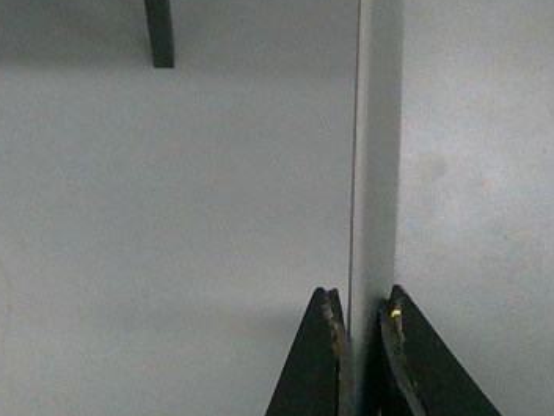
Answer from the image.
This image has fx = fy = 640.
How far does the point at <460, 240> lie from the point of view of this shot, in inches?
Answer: approx. 4.2in
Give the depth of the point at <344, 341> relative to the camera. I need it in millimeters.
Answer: approx. 85mm
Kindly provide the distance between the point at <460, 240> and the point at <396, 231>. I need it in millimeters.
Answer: approx. 11mm
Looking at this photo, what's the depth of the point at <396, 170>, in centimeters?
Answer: approx. 11.3cm
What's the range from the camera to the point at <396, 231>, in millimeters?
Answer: approx. 107mm
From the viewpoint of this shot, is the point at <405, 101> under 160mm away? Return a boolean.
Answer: true
